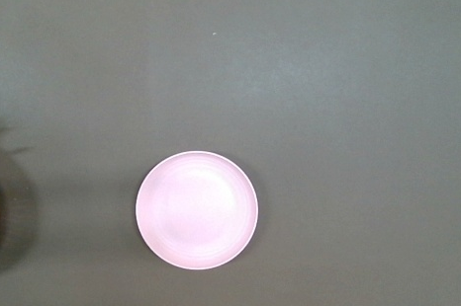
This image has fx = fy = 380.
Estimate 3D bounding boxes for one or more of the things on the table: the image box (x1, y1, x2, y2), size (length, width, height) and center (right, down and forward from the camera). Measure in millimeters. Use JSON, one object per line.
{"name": "pink plate", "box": [136, 151, 258, 269], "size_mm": [191, 191, 19], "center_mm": [-55, 94, 626]}

